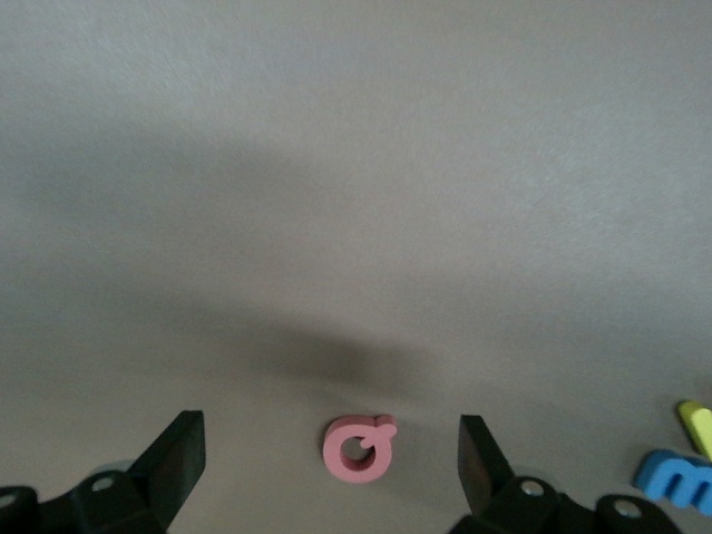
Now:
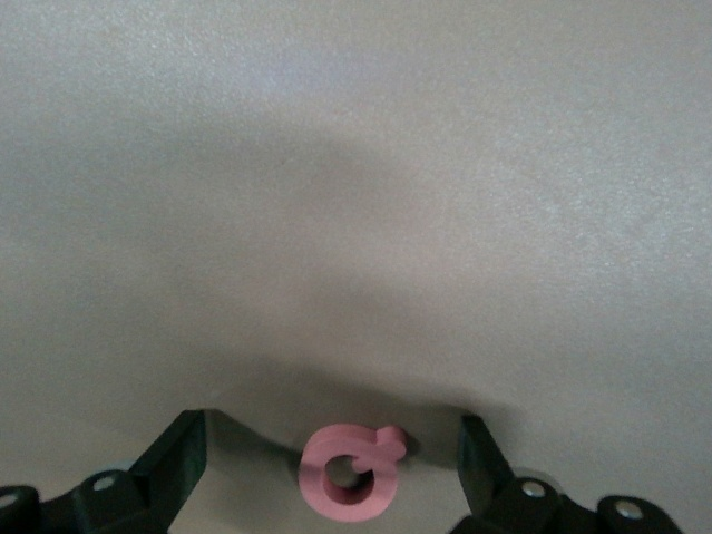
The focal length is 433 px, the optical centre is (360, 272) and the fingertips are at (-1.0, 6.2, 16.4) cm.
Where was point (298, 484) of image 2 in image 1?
[320, 459]
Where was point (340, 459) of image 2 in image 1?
[350, 440]
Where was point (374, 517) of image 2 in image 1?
[378, 478]
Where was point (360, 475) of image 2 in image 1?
[365, 450]
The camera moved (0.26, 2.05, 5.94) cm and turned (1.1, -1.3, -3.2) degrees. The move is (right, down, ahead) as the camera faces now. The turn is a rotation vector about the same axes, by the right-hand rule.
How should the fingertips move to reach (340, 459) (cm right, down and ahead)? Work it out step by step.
Same point in image 1: (350, 440)
Lens distortion: small, but the parallax is too slight for a reliable depth
Estimated depth: about 14.8 cm
Right of the camera = (x - centre x) * depth / focal length = (340 - 360) * 14.8 / 433 = -0.7 cm
Down from the camera = (y - centre y) * depth / focal length = (459 - 272) * 14.8 / 433 = 6.4 cm
From the fingertips = (right, down, depth) - fingertips = (-0.7, 6.4, 14.8) - (-1.0, 6.2, 16.4) = (0.3, 0.2, -1.6) cm
Between the fingers? yes
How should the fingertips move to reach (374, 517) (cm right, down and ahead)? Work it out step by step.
Same point in image 1: (378, 478)
Lens distortion: small
Without the rotation = (378, 478) rotated by (-1.1, 1.3, 3.2) degrees = (376, 489)
Shift in y = 489 - 517 = -28 px
Pixels from centre = 489 - 272 = 217 px
Depth = (focal length * move down - pixels from centre * move ahead) / shift = (433 * 2.05 - 217 * 5.94) / (-28) = (887.65 - 1288.98) / (-28) = -401.33 / (-28) = 14.3 cm
Right of the camera = (x - centre x) * depth / focal length = (374 - 360) * 14.3 / 433 = 0.5 cm
Down from the camera = (y - centre y) * depth / focal length = (517 - 272) * 14.3 / 433 = 8.1 cm
From the fingertips = (right, down, depth) - fingertips = (0.5, 8.1, 14.3) - (-1.0, 6.2, 16.4) = (1.5, 1.9, -2.1) cm
Between the fingers? no
